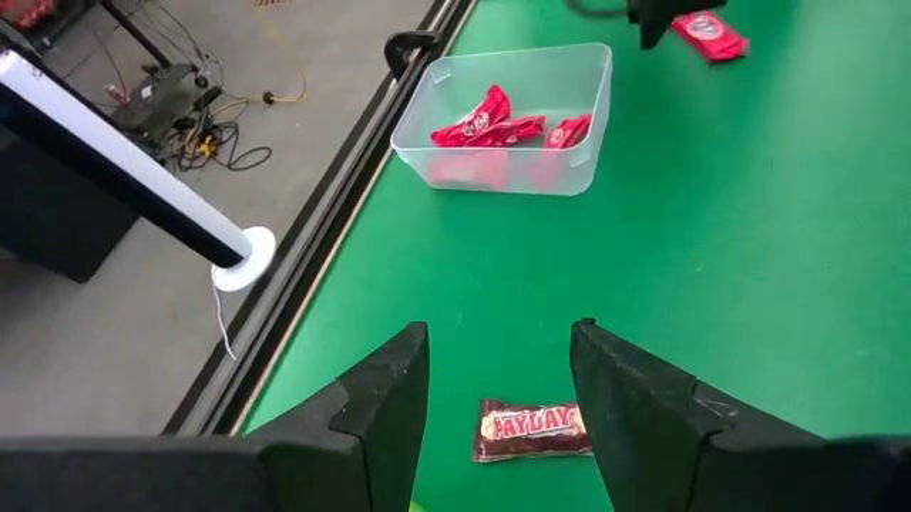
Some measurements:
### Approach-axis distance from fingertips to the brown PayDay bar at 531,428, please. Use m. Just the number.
0.142

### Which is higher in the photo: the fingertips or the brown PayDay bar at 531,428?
the fingertips

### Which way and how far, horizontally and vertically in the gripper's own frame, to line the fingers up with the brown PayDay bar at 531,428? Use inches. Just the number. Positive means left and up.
(-1.4, -5.7)

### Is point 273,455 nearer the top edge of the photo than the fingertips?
no

